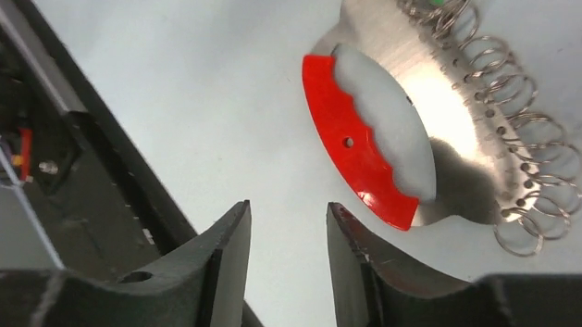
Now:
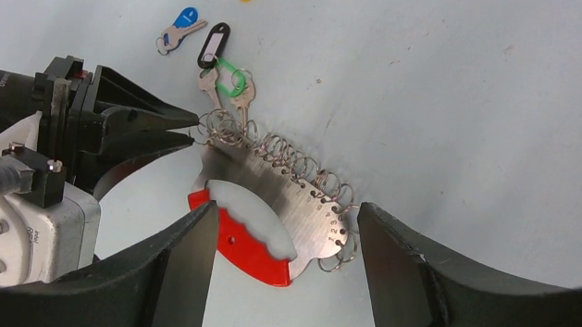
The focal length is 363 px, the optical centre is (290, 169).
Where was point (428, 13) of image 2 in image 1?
out of view
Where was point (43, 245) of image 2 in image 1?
out of view
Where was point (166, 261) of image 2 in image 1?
on the gripper
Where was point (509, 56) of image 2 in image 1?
out of view
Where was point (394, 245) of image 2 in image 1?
on the gripper
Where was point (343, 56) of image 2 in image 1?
out of view
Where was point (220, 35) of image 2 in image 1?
out of view
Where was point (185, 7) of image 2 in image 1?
out of view
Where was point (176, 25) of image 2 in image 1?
out of view
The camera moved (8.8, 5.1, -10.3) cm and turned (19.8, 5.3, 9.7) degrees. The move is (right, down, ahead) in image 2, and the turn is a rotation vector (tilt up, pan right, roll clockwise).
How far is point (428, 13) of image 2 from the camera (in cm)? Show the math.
Same point in image 1: out of view, so can't triangulate
Estimated depth ≈ 26.2 cm
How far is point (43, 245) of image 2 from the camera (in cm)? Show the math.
Same point in image 1: out of view, so can't triangulate
Estimated depth ≈ 13.5 cm
